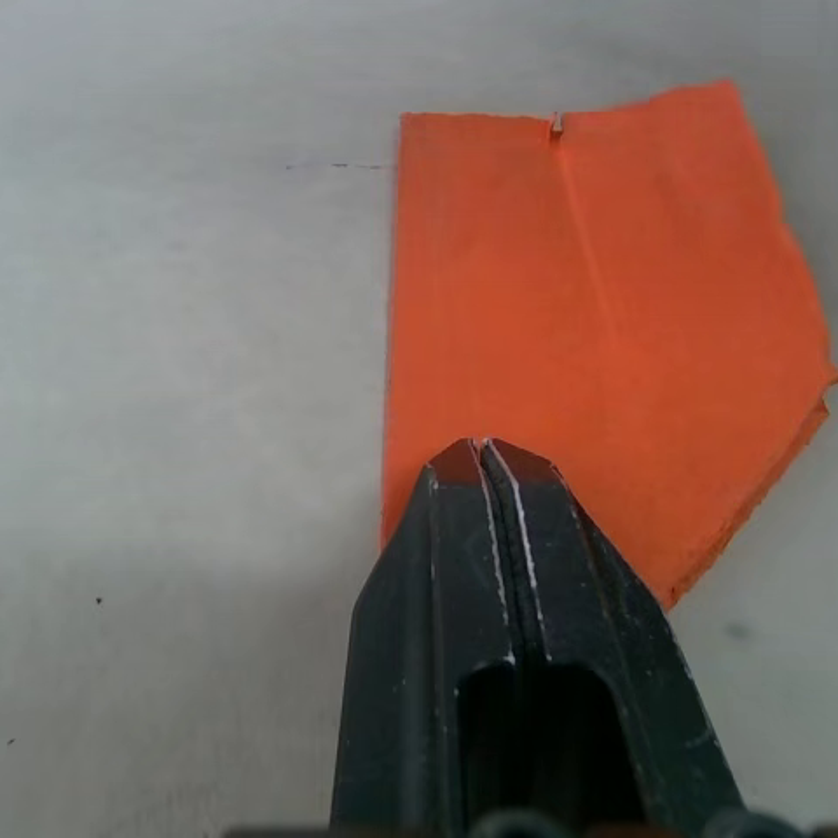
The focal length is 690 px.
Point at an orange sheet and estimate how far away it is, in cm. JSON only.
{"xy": [606, 309], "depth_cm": 11.9}
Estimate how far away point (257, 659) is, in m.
0.087
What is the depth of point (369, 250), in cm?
12.7
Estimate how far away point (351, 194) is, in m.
0.135
